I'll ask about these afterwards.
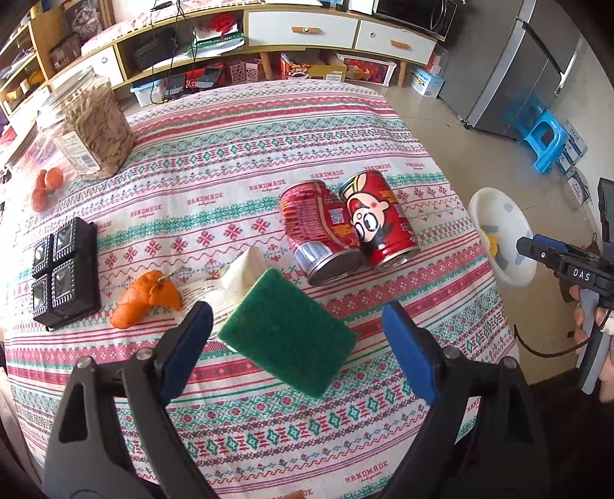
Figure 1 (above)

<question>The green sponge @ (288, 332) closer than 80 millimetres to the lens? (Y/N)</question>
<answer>N</answer>
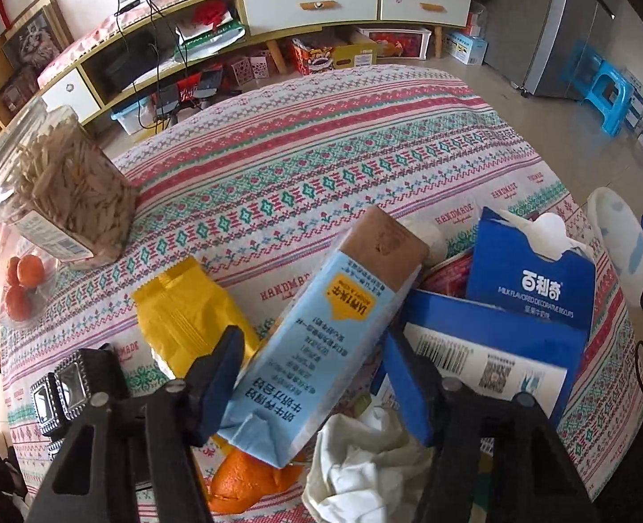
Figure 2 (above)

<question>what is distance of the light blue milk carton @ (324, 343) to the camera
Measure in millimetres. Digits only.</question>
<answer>100</answer>
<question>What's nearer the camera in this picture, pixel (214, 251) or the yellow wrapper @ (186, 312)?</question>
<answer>yellow wrapper @ (186, 312)</answer>
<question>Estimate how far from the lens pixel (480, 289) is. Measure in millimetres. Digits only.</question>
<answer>116</answer>
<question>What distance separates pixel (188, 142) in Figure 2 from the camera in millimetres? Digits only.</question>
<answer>240</answer>
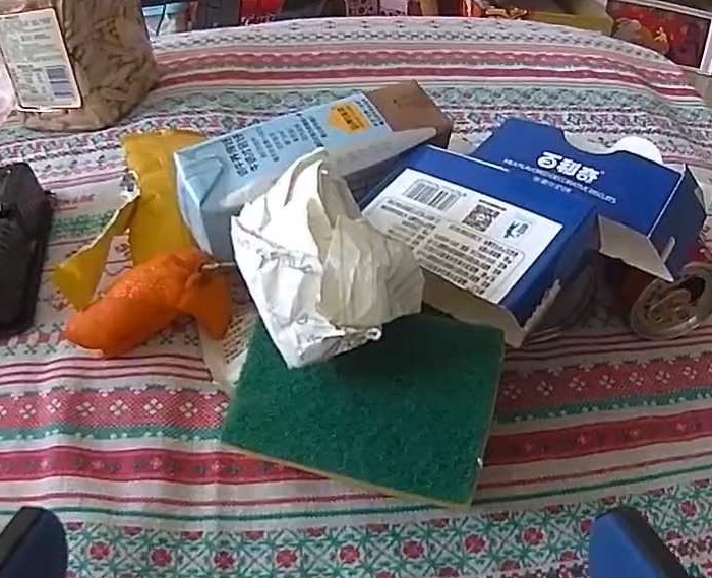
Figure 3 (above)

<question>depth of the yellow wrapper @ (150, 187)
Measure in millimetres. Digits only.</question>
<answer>296</answer>
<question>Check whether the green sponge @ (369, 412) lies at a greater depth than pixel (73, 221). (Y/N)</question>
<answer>N</answer>
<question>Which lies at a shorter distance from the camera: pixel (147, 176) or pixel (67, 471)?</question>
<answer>pixel (67, 471)</answer>
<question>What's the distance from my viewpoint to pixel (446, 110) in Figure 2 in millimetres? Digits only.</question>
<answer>255</answer>
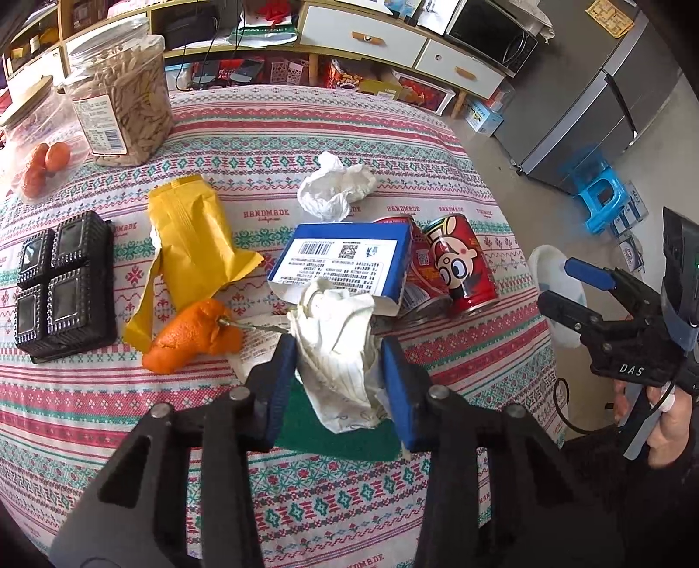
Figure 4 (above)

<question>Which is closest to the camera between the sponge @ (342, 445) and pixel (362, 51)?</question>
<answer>sponge @ (342, 445)</answer>
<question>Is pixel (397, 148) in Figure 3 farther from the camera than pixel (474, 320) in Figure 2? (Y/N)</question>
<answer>Y</answer>
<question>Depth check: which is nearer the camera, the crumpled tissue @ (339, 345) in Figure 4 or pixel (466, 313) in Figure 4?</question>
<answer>crumpled tissue @ (339, 345) in Figure 4</answer>
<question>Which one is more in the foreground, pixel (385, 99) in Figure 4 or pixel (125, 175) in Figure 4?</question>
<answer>pixel (125, 175) in Figure 4</answer>
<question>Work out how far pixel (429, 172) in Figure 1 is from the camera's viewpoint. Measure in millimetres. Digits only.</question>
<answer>299</answer>
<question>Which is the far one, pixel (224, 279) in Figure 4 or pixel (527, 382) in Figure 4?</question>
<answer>pixel (527, 382) in Figure 4</answer>
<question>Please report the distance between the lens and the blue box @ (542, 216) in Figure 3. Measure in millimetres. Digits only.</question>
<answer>216</answer>
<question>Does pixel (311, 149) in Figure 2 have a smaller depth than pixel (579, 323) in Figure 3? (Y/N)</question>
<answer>Y</answer>
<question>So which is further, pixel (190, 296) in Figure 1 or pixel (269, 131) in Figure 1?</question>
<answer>pixel (269, 131) in Figure 1</answer>
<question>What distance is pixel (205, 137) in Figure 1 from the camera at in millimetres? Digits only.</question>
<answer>280</answer>
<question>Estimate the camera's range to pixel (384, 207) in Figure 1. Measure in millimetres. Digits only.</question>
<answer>192</answer>
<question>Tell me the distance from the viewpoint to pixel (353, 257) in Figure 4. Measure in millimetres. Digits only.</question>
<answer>166</answer>
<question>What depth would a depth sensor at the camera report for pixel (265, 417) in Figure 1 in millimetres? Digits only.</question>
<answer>152</answer>
